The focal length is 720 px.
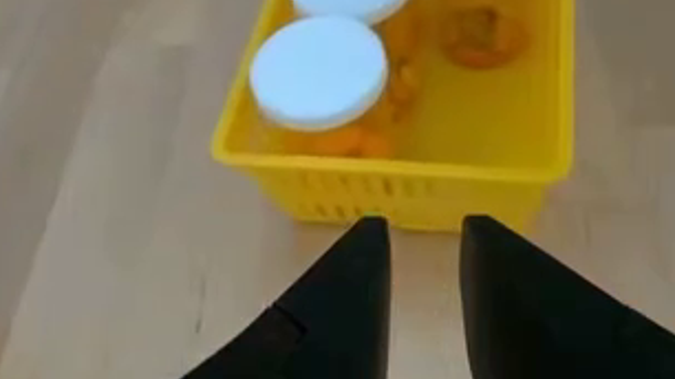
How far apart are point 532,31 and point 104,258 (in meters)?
0.20

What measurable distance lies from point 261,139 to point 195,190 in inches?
2.35

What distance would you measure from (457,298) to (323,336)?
18.4 centimetres

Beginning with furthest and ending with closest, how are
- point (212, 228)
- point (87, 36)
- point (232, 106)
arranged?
point (87, 36) → point (212, 228) → point (232, 106)

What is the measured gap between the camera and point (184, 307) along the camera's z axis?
0.26m

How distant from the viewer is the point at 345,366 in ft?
0.21

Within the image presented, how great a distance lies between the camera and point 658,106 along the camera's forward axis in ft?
0.91

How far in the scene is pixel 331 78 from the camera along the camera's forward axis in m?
0.22

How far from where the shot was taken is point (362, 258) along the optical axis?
3.48 inches

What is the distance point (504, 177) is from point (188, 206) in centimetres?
13.3

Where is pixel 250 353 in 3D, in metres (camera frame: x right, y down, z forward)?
(-0.008, 0.015, 0.066)

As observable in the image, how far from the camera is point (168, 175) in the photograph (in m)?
0.30

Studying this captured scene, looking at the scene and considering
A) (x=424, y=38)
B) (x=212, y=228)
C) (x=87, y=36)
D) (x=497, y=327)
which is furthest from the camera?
(x=87, y=36)

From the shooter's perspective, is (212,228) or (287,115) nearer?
(287,115)

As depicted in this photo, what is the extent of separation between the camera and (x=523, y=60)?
0.984ft

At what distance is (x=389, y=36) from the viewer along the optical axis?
0.838ft

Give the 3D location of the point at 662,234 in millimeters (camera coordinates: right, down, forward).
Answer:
(112, 15, 248)

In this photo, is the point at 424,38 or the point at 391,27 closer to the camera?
the point at 391,27

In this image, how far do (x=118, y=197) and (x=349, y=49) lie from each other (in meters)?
0.12

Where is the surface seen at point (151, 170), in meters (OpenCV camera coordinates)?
(-0.078, -0.008, 0.299)

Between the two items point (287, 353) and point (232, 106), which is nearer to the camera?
point (287, 353)

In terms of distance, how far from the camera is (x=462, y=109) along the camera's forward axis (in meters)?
0.29

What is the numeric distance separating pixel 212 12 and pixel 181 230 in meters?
0.13
